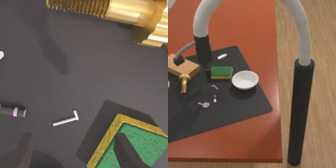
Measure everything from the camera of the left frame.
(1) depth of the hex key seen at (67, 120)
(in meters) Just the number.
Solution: 0.184
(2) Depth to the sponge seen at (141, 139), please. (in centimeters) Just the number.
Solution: 17.8
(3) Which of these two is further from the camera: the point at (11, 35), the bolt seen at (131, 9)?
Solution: point at (11, 35)
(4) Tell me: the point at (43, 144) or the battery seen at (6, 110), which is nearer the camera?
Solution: battery seen at (6, 110)
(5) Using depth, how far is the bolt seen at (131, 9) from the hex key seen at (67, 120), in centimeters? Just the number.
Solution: 13.1
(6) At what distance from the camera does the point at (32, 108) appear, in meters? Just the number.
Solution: 0.176
